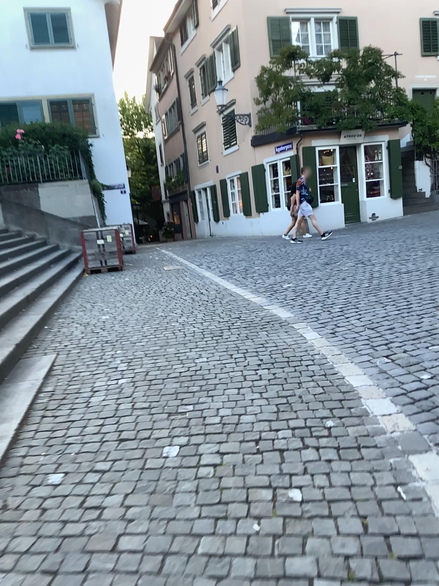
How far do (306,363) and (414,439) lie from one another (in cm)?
131

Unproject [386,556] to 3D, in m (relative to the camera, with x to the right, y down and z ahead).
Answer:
(0.60, 0.96, 1.73)

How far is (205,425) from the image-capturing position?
2.84 meters

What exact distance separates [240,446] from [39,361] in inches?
95.5

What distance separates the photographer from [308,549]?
5.87 ft

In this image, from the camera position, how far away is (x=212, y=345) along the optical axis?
4.42 meters

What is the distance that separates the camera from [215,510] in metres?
2.05

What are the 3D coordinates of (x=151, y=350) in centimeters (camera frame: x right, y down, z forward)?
(-62, 58, 443)

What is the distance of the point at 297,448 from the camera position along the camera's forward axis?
250cm

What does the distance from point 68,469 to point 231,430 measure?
2.92 feet

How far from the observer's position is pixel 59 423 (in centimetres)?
302

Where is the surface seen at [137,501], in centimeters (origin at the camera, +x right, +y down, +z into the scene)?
(-36, 96, 216)

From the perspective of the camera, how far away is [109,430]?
288 centimetres

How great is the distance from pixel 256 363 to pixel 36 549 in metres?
2.22

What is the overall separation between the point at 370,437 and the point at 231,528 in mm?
986

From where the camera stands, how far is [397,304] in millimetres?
4977

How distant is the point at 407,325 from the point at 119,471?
2.98 m

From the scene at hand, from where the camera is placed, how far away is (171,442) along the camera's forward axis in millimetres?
2680
